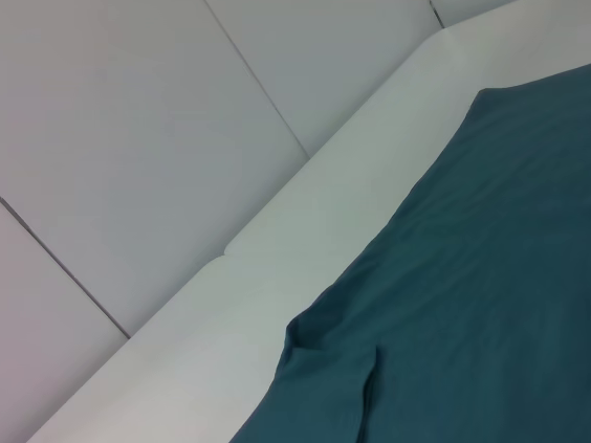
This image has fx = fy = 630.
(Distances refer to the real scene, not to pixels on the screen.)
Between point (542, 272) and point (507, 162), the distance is 18.2 cm.
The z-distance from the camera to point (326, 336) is 52.0 cm.
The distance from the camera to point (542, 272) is 43.0 cm.
